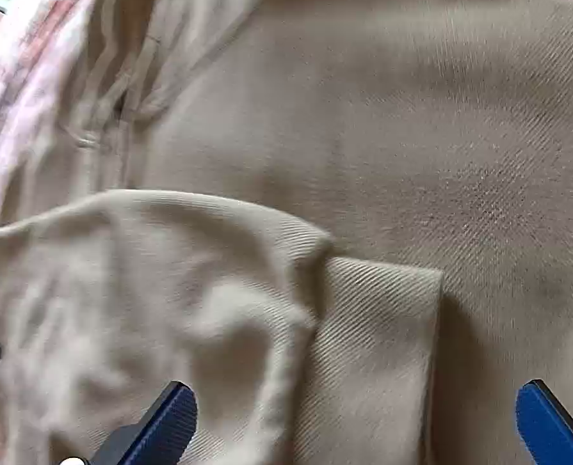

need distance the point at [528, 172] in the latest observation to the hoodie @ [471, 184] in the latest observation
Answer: ~2.3 centimeters
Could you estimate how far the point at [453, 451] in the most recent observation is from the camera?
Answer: ~12.4 centimeters
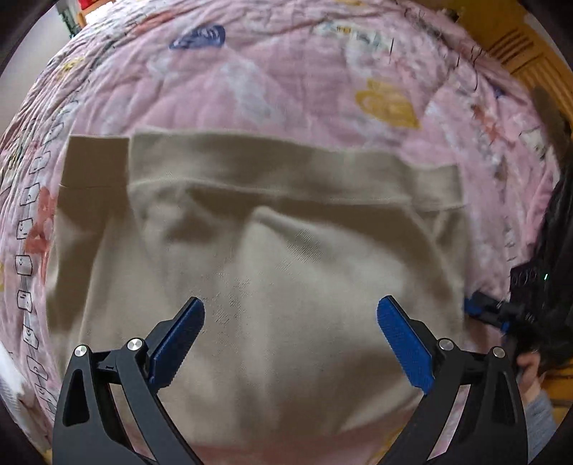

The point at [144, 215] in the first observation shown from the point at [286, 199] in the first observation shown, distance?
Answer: ~9.4 centimeters
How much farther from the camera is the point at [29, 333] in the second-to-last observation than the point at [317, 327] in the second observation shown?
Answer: 10.5 centimeters
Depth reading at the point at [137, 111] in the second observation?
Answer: ~21.9 centimeters
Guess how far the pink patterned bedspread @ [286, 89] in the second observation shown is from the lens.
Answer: ~25.1 centimeters
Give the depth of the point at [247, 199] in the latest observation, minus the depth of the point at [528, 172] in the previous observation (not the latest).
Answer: 7.0 centimeters
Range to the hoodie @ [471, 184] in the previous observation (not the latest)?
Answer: ~14.1 centimeters
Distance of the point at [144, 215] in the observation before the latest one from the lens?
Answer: ~22.4 centimeters
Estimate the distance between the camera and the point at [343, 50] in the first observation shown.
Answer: ~18.0 centimeters
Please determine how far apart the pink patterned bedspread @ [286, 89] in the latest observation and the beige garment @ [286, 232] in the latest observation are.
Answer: ~20.1 centimeters
